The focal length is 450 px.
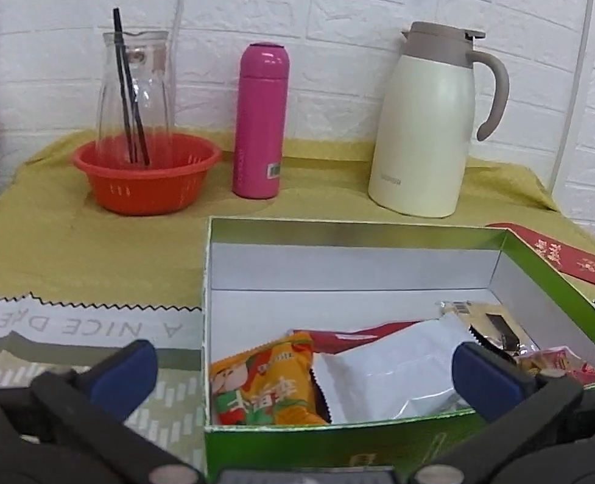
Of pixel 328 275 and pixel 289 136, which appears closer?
pixel 328 275

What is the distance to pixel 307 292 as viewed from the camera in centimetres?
39.4

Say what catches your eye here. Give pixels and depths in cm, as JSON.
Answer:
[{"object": "green box", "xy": [563, 292], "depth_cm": 32.2}]

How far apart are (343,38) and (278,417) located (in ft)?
1.762

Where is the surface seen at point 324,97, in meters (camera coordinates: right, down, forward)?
(0.038, -0.209, 0.634)

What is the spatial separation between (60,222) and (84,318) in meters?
0.189

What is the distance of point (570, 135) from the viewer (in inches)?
27.58

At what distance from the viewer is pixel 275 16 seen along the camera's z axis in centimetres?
57.3

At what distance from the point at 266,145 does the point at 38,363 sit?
1.265 feet

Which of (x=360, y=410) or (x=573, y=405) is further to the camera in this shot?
(x=360, y=410)

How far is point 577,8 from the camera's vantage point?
60.1 cm

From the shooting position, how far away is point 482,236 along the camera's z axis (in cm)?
40.0

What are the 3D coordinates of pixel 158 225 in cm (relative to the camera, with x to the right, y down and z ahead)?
(-15.3, -1.7, 48.4)

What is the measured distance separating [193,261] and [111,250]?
86 millimetres

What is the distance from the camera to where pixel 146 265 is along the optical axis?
410 millimetres

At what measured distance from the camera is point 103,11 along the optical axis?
531mm

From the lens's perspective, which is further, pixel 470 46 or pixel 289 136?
pixel 289 136

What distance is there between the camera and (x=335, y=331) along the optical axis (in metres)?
0.340
